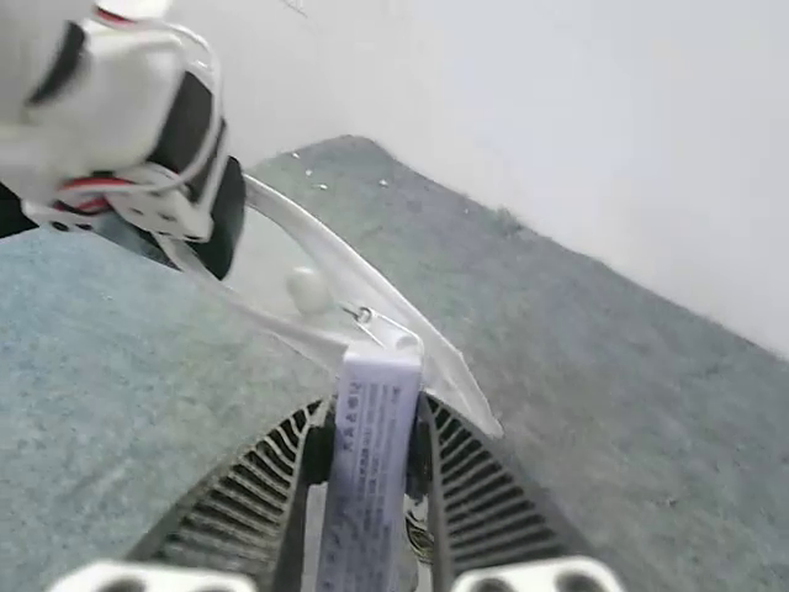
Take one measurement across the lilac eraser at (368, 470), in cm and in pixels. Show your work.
Physical size ≈ 1.6 cm
Edge pixels: (330, 466), (404, 474)
Apparent size = √((404 − 330)² + (474 − 466)²) = 74 px
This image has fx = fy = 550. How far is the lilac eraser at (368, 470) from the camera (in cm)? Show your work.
Distance from the camera = focal length × physical size ÷ apparent size = 550 × 1.6 ÷ 74 = 11.9 cm
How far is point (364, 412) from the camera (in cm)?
11.6
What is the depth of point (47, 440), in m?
0.334
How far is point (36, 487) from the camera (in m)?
0.310
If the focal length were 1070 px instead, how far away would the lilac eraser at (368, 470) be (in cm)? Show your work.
Distance from the camera = focal length × physical size ÷ apparent size = 1070 × 1.6 ÷ 74 = 23.1 cm
